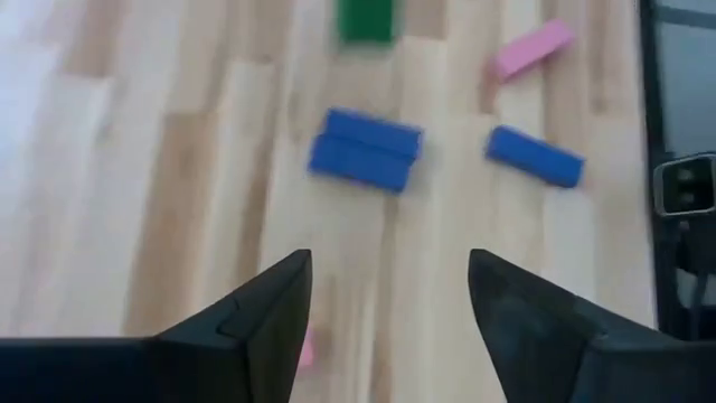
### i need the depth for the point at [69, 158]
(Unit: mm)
263

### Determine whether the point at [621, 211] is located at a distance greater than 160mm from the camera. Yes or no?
Yes

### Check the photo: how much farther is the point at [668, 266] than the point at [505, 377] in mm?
212

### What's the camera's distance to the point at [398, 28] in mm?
309

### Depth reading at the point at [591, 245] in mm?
295

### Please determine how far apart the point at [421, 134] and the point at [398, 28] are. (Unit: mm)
102

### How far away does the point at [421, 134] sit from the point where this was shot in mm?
281

